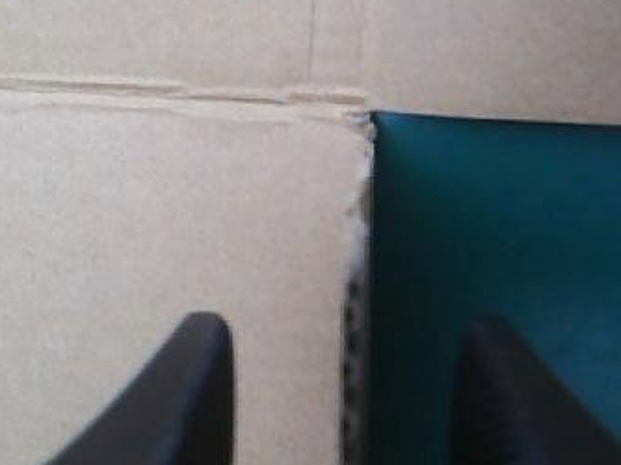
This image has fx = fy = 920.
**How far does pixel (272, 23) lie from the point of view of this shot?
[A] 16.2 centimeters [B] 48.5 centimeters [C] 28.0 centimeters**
A

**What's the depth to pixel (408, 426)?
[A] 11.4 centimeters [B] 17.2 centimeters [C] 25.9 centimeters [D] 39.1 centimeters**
B

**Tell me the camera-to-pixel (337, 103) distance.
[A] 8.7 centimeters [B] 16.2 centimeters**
B

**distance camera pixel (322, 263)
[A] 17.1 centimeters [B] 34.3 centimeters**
A

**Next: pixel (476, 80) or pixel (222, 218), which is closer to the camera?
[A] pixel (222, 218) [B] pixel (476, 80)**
B

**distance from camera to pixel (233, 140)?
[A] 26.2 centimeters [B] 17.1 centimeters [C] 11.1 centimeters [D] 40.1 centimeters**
B

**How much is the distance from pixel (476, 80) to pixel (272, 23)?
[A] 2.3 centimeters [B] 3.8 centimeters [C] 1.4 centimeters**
B

